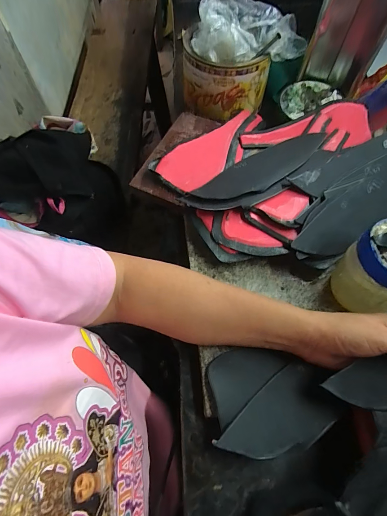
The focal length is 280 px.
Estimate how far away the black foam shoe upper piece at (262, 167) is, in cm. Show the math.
Opposite edges: (187, 204), (325, 134)
Real size ≈ 21.5 cm
Size in the image = √((325 - 187)² + (204 - 134)²) = 155 px
Depth = focal length × real size / size in the image = 280 × 21.5 / 155 = 38.8 cm
